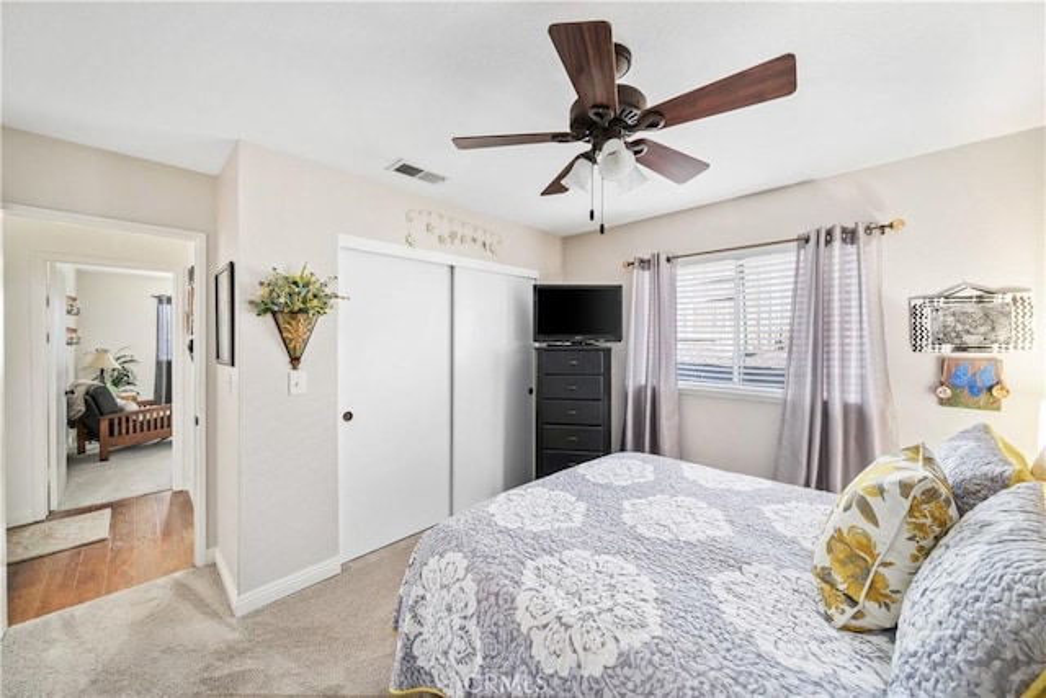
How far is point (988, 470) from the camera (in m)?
1.165
